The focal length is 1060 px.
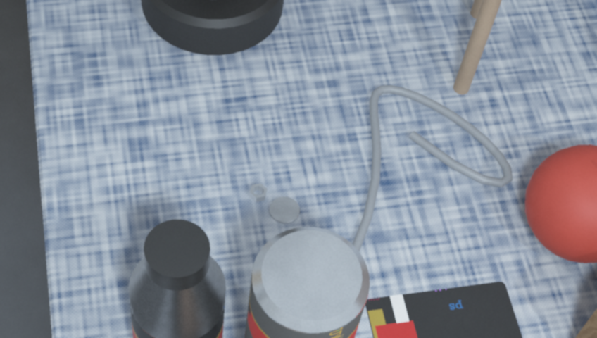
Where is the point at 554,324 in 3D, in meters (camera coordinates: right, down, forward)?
(0.149, 0.091, 0.616)

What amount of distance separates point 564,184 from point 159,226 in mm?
245

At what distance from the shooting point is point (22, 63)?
179.2cm

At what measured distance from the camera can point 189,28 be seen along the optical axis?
0.679 m

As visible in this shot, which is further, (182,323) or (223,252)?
(223,252)

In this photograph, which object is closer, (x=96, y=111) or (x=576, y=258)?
(x=576, y=258)

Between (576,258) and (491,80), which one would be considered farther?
(491,80)

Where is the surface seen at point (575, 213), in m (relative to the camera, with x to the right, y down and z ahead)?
(0.156, 0.025, 0.594)

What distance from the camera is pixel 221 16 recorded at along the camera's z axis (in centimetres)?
67.7

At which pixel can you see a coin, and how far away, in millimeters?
[284, 210], 640 millimeters

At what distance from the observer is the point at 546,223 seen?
0.607 metres

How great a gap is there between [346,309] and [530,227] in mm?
205

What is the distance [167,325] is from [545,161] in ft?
0.837

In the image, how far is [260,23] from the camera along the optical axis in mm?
691

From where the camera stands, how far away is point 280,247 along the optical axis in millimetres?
475

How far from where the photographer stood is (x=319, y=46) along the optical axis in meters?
0.716

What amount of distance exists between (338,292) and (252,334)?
0.180 ft

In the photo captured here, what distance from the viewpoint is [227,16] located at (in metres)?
0.677
